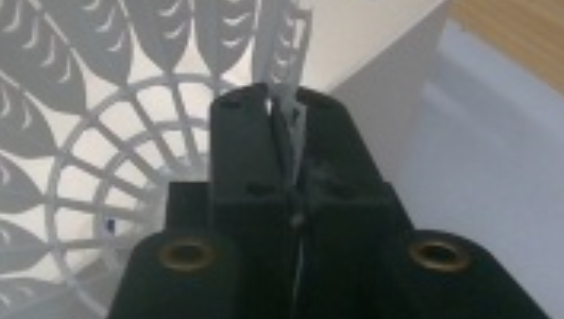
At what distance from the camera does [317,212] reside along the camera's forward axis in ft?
0.263

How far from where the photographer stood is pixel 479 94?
396mm

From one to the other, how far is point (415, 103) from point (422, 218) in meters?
0.084

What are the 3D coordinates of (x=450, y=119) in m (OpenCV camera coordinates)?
(0.090, -0.022, 0.385)

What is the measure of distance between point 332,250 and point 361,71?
13.9 cm

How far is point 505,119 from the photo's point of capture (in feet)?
1.267

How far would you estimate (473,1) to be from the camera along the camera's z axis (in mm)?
467

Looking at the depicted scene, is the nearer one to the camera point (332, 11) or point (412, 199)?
point (332, 11)

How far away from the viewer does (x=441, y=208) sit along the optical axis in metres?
0.355

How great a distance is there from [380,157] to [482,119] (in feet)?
0.365

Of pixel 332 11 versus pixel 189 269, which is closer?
pixel 189 269

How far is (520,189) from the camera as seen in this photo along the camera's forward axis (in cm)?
36.2

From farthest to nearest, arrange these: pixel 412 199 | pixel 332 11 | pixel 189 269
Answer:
pixel 412 199 > pixel 332 11 > pixel 189 269

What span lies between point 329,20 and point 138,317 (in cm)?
28.6

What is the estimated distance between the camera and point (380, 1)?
0.303 m

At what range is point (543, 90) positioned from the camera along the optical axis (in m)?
0.398

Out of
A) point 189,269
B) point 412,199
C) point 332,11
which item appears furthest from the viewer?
point 412,199

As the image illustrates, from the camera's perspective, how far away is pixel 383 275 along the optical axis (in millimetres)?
74

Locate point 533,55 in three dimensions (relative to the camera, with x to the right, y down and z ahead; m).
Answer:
(0.153, -0.065, 0.442)

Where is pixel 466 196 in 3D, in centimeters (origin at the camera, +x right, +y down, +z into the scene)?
(9.1, 1.7, 36.0)

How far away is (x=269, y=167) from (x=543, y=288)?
0.278 metres
